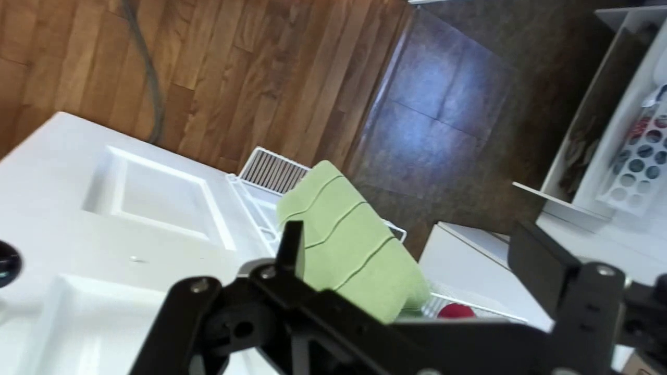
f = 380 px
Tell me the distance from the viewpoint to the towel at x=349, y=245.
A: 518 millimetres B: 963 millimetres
A
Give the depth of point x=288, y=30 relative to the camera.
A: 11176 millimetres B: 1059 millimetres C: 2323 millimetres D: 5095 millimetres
B
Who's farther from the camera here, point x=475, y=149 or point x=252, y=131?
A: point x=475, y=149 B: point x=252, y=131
A
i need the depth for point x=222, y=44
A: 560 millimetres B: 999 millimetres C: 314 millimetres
B
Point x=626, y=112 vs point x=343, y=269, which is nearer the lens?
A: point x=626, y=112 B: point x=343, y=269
B
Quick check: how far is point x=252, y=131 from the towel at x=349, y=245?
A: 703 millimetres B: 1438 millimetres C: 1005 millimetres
A
